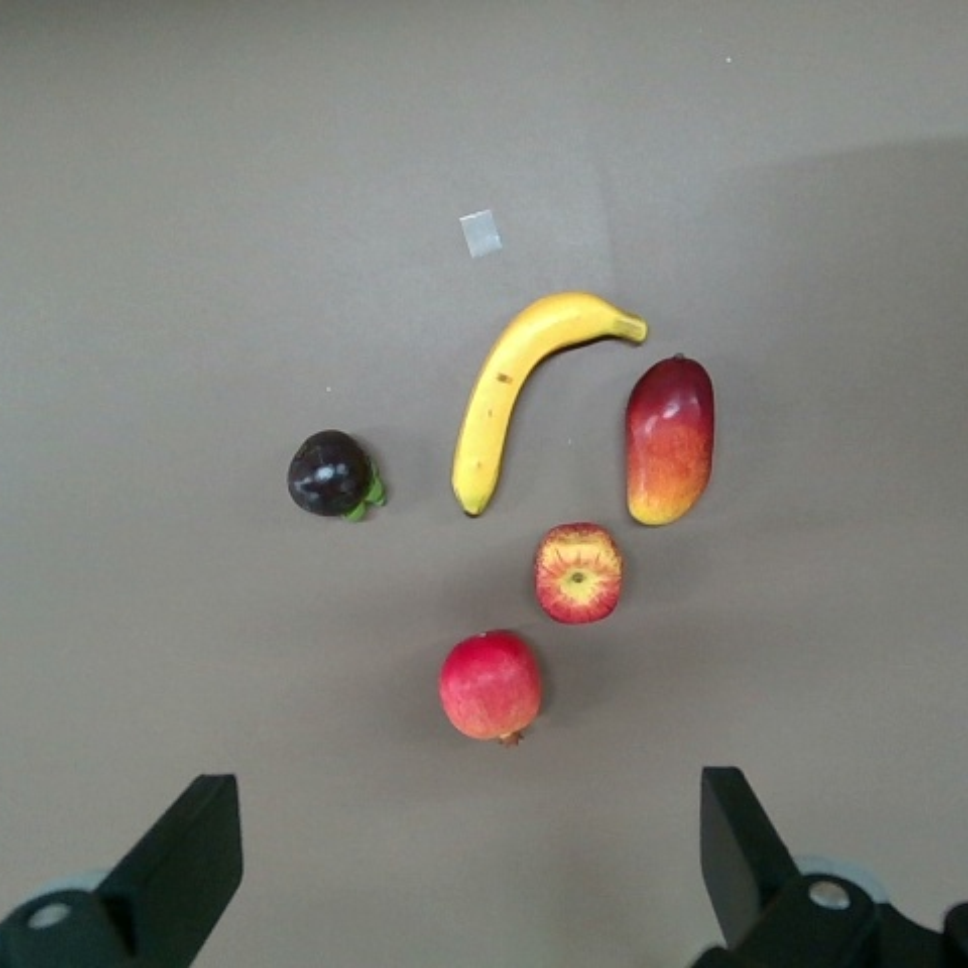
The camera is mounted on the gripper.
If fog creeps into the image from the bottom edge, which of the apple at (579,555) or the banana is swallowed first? The apple
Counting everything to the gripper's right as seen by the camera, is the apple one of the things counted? Yes
